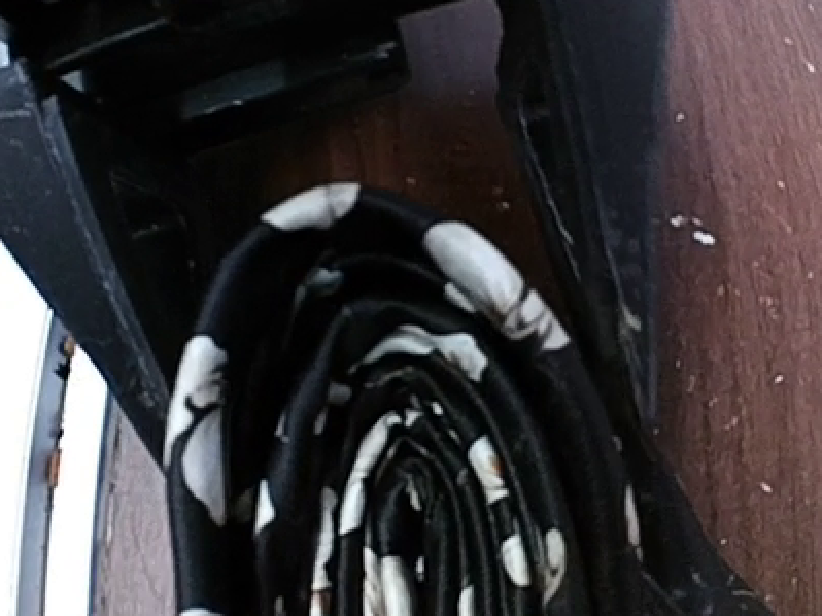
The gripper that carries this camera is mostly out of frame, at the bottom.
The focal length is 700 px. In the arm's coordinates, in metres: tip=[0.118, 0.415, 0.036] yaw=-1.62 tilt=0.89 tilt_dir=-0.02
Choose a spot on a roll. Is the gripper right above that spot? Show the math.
Roll: at (411, 505)
Going straight down, the gripper lands at: (430, 607)
Gap right in the image ≈ -0.002 m
Gap up in the image ≈ 0.013 m
Image right, in the arm's axes = (cos(yaw), sin(yaw)) = (cos(-1.62), sin(-1.62)) = (-0.049, -0.999)
Image up, in the arm's axes = (-sin(yaw), cos(yaw)) = (0.999, -0.049)
Move = gap right * image right + gap up * image up = -0.002 * (-0.049, -0.999) + 0.013 * (0.999, -0.049) = (0.013, 0.001) m
New position = tip + move = (0.118, 0.415) + (0.013, 0.001) = (0.131, 0.416) m
Distance to move = sqrt(0.013^2 + 0.001^2) = 0.013 m
Lined up (within 0.02 m)? 0.013 < 0.02, so yes
